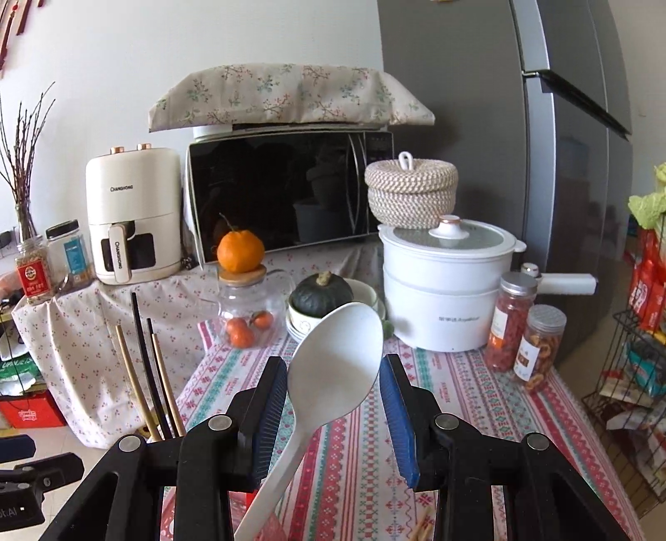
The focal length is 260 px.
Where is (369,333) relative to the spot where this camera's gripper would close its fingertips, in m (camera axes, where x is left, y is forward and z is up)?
(-0.015, 0.016, 0.011)

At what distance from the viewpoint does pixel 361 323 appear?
148 mm

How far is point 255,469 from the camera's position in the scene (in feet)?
0.22

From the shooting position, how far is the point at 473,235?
0.48m

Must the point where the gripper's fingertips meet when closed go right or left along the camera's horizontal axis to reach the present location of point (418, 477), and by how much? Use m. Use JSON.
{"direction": "right", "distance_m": 0.020}

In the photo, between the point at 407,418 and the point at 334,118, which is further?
the point at 334,118

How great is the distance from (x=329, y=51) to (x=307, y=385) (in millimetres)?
1053

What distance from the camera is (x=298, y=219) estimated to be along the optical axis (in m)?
0.66

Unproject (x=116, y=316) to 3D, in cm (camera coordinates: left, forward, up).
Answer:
(49.6, 57.1, -8.4)

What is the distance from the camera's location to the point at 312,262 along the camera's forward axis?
73.2 centimetres

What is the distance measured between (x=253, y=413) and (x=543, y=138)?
0.68m

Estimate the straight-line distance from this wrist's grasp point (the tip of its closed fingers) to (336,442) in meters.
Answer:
0.26

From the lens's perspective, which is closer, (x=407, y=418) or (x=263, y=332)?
(x=407, y=418)

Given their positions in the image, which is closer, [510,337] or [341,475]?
[341,475]

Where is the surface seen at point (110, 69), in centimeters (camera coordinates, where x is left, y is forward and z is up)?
(66.5, 56.5, 62.4)

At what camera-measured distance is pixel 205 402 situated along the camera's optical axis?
0.40m

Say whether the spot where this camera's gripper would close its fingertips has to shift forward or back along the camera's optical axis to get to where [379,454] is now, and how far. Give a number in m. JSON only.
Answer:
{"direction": "forward", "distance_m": 0.186}

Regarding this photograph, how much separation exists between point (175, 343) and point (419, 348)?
545mm

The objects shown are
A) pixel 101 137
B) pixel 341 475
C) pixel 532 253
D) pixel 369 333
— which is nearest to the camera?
pixel 369 333

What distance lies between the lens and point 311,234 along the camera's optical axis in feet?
2.24

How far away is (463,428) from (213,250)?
0.60m

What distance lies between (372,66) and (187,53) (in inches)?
24.48

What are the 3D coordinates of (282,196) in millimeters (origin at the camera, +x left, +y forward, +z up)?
(109, 620, 174)

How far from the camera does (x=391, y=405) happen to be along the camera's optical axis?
0.317ft

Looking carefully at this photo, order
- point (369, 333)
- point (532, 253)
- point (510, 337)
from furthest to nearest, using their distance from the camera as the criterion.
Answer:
point (532, 253), point (510, 337), point (369, 333)

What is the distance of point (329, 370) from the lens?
0.478 feet

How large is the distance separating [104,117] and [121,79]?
125mm
